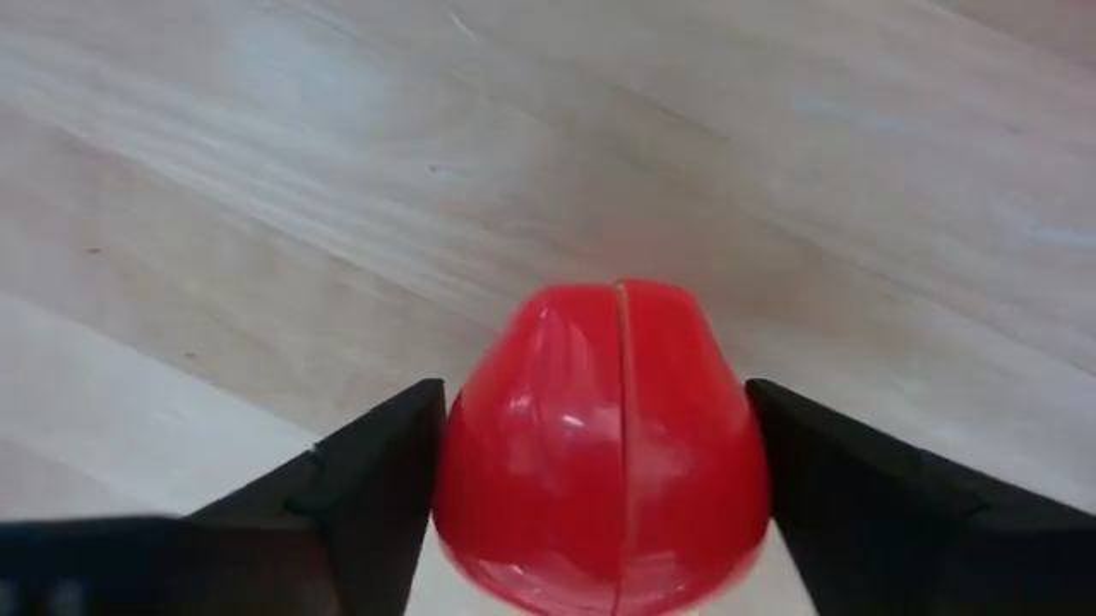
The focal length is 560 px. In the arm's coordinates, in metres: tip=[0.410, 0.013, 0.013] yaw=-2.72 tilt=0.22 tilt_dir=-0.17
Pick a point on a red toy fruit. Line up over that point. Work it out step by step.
Red toy fruit: at (603, 449)
Where the gripper would land: (603, 409)
Gap right in the picture ≈ 0.003 m
Gap up in the picture ≈ 0.006 m (as if seen from straight overhead; perspective puts the point's pixel below the landing spot)
Picture right, in the arm's axes = (cos(yaw), sin(yaw)) = (cos(-2.72), sin(-2.72)) = (-0.912, -0.409)
Picture up, in the arm's axes = (-sin(yaw), cos(yaw)) = (0.409, -0.912)
Move = gap right · picture right + gap up · picture up = 0.003 · (-0.912, -0.409) + 0.006 · (0.409, -0.912) = (0.000, -0.007) m
Target = tip + move = (0.410, 0.013) + (0.000, -0.007) = (0.410, 0.006) m
Length of the move = √(0.000² + (-0.007)²) = 0.007 m
Lined up to begin with (within 0.02 m)? 0.007 < 0.02, so yes
